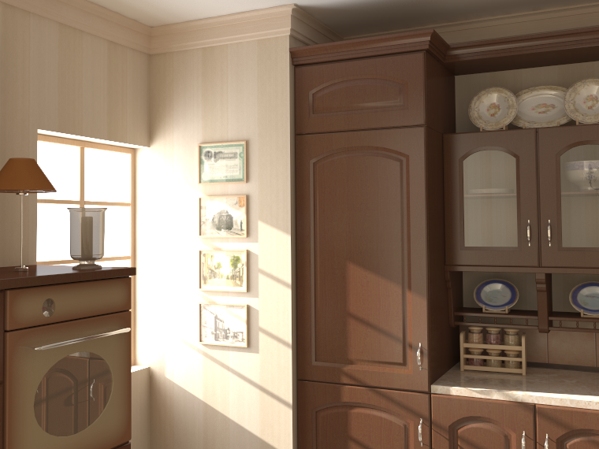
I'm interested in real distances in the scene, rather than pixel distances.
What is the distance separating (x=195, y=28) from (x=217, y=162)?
2.19 feet

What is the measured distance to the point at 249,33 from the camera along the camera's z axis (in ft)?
10.6

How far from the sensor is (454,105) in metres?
3.48

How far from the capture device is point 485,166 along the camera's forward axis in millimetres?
3154

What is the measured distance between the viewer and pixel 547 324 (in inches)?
123

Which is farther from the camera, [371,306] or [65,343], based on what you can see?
[371,306]

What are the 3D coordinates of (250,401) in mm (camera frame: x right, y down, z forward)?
(-229, 817, 3254)

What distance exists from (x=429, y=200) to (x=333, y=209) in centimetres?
42

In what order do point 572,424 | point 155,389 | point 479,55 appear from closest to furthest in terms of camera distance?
point 572,424 < point 479,55 < point 155,389

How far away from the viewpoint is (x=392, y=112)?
9.88ft

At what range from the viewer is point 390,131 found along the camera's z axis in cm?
301

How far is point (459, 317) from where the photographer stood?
11.2 ft

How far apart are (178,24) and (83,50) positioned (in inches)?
21.1

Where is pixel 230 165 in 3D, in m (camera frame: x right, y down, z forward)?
(-0.33, -0.28, 3.29)

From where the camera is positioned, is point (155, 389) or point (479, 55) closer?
point (479, 55)

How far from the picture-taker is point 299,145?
126 inches

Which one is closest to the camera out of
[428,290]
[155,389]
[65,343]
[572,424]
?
[65,343]

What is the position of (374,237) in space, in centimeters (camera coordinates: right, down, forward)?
(32, 6, 305)

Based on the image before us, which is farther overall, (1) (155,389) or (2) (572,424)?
(1) (155,389)

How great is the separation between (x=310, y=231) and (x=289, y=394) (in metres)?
0.74

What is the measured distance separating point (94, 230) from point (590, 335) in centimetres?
224

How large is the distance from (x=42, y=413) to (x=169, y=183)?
1.50m

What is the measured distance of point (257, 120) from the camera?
324cm
